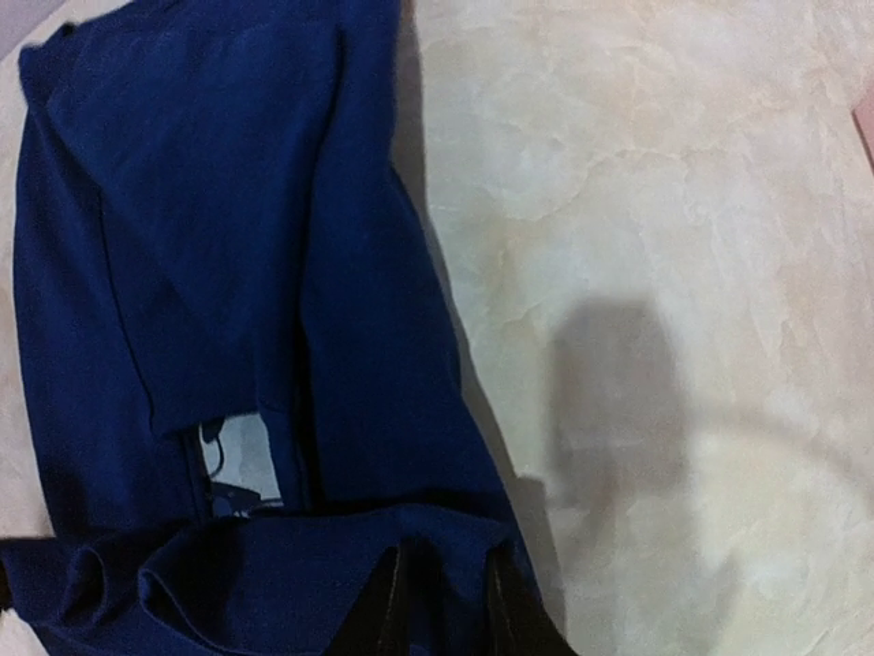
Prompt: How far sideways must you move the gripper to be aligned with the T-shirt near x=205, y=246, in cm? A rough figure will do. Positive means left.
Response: 7

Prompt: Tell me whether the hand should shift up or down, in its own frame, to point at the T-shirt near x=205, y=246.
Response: up

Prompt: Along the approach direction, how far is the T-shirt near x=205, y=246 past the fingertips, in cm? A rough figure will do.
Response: 6

